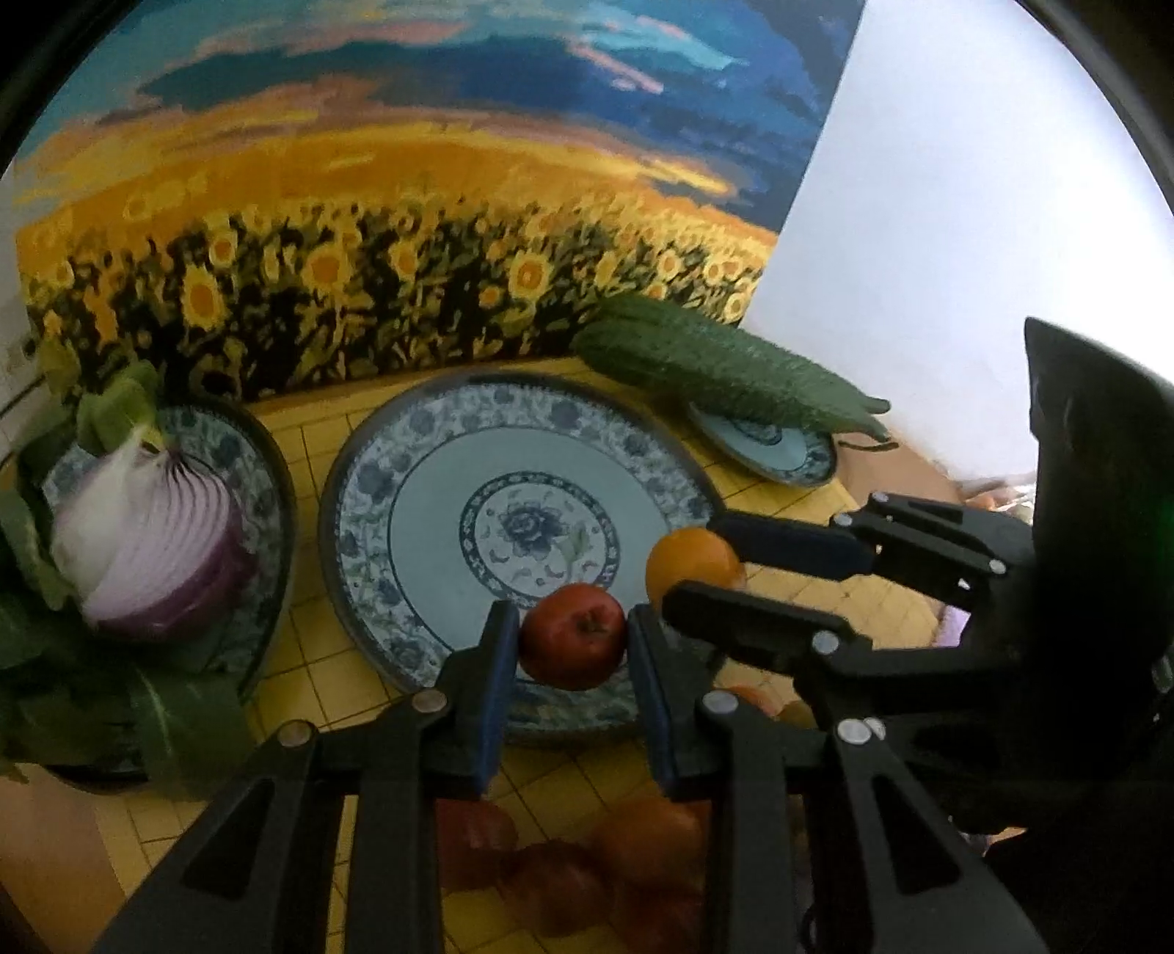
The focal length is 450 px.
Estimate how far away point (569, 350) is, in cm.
28.8
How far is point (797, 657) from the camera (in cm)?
9.9
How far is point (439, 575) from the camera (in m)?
0.16
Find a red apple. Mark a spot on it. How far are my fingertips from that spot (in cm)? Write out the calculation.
Where the fingertips would meet: pixel (567, 616), depth ≈ 13.1 cm
Red apple: pixel (574, 635), depth ≈ 11.0 cm
Forward = object depth − fingertip depth = 11.0 − 13.1 = -2.1 cm
Right of the fingertips ≈ 0.2 cm
Down from the fingertips ≈ 0.0 cm
Total distance = √(forward² + right² + down²) = √((-2.1)² + 0.2² + 0.0²) = 2.1 cm
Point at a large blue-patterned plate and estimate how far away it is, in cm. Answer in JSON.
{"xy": [412, 514], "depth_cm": 17.2}
